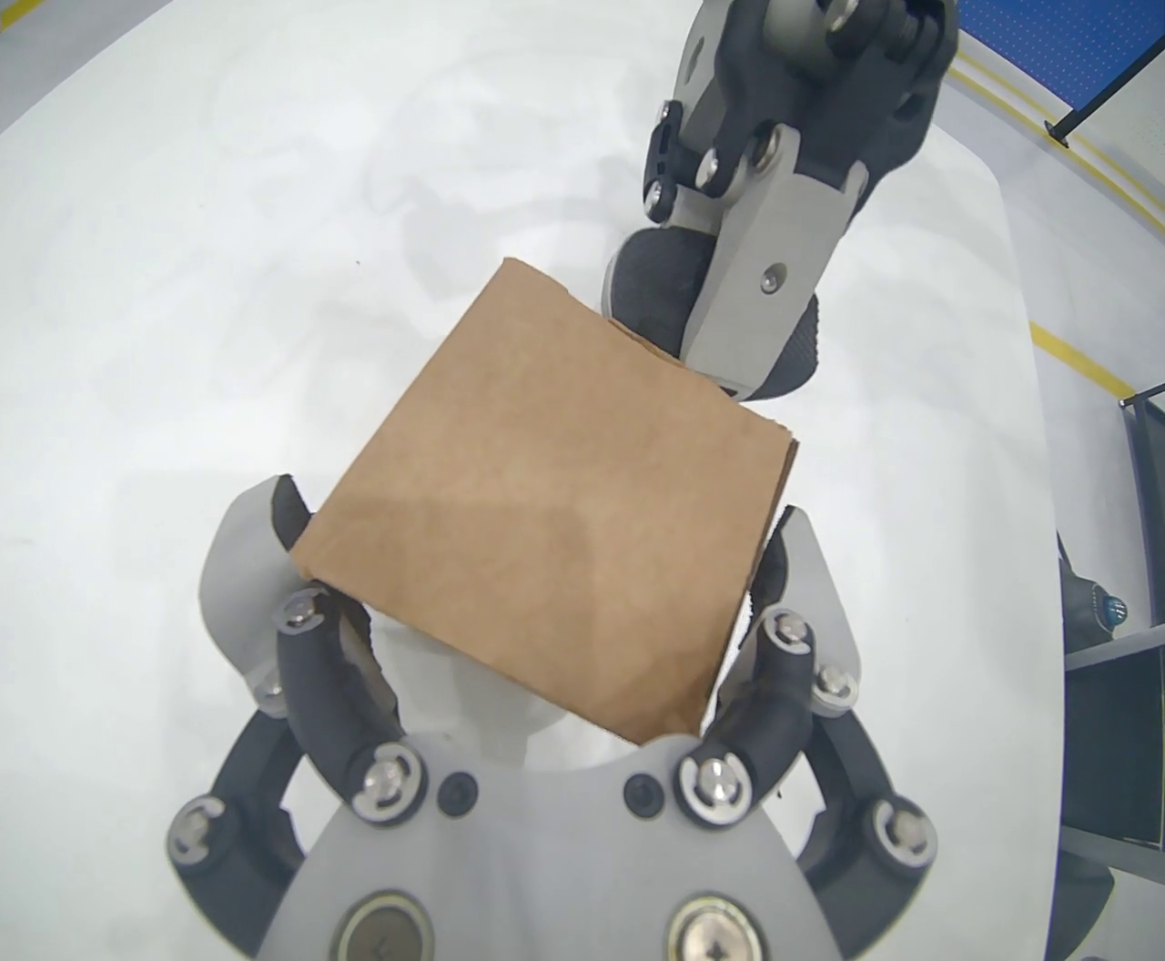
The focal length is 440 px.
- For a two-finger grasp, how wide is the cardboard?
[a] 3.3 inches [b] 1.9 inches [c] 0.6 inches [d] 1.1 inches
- a
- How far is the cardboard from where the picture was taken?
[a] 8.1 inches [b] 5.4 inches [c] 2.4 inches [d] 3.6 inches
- d
